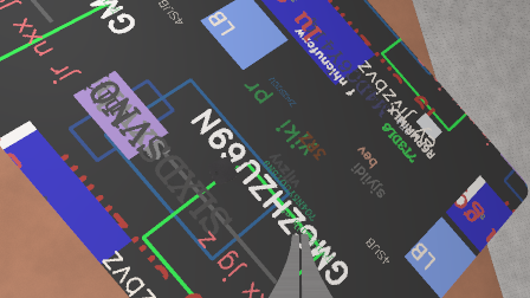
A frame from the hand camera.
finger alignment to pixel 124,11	Left by 18.2 centimetres; up by 8.3 centimetres.
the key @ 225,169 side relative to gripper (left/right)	Left.
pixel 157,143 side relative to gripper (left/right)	Left.
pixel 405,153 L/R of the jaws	Right.
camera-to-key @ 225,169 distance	33.7 centimetres.
